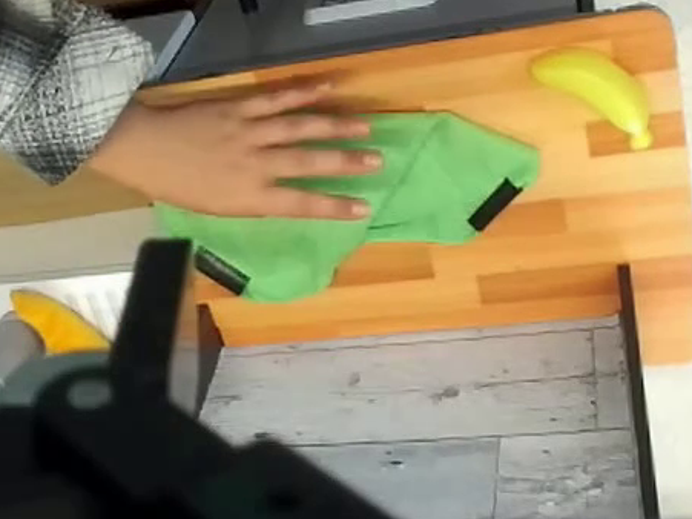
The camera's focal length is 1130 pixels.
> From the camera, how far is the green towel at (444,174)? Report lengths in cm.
Roughly 80.2 cm from the viewpoint.
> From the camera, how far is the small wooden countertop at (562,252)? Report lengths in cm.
Roughly 83.4 cm from the viewpoint.
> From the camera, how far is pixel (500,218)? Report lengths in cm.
Roughly 82.8 cm from the viewpoint.
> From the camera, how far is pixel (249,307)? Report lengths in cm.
Roughly 91.3 cm from the viewpoint.
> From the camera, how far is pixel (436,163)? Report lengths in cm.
Roughly 79.7 cm from the viewpoint.
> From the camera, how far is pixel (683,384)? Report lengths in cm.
Roughly 163.5 cm from the viewpoint.
